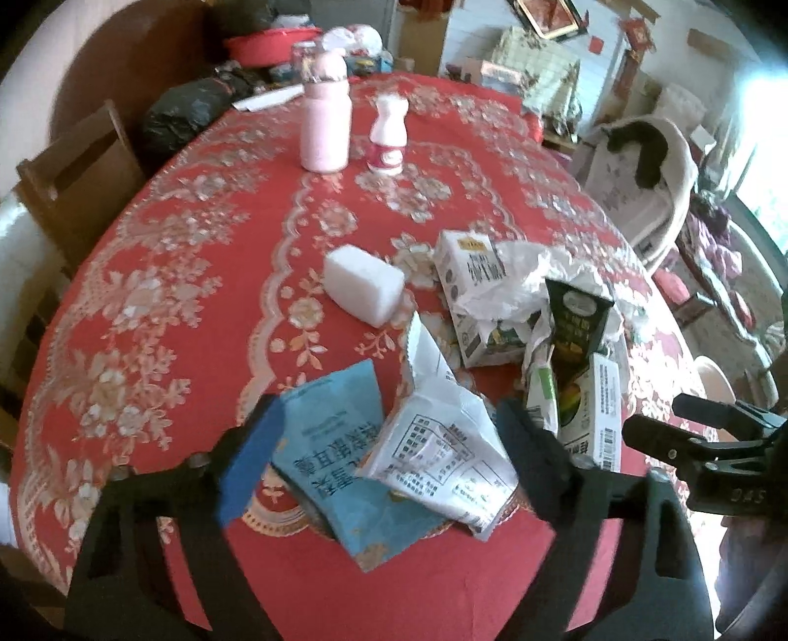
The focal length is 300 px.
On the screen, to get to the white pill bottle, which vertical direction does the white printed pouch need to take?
up
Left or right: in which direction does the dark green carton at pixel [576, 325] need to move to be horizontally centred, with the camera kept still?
left
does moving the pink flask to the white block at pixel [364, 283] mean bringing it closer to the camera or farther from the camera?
closer
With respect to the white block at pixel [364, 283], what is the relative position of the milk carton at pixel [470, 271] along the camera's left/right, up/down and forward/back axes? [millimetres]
78 millimeters right, 12 millimeters up, 18 millimeters forward
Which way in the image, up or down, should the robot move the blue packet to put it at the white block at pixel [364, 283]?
up
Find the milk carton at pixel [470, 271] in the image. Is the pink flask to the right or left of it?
left
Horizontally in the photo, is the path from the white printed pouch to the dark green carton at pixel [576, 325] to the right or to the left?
right
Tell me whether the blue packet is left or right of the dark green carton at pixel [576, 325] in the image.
left
